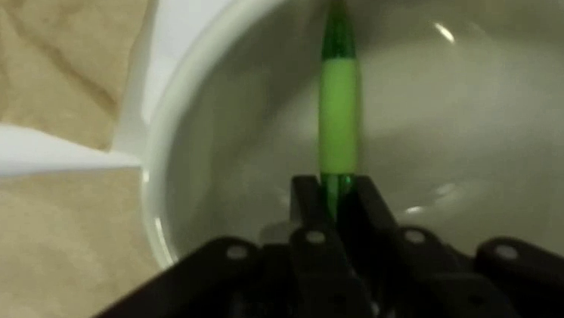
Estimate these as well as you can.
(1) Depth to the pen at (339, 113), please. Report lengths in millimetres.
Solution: 161 mm
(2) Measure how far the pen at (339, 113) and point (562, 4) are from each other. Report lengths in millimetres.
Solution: 62 mm
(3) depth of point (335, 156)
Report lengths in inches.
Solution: 6.4 in
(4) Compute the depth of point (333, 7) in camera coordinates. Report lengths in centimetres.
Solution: 15.9 cm
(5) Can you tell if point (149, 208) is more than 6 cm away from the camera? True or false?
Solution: True
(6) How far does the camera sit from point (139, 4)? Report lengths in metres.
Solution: 0.160 m
